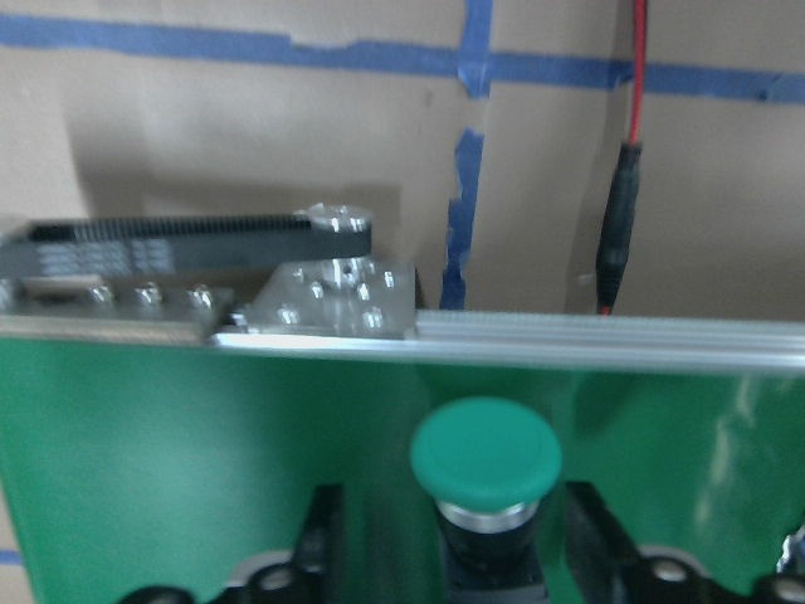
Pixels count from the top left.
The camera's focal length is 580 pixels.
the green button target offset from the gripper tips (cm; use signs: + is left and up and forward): [-0.9, +1.6, +0.4]
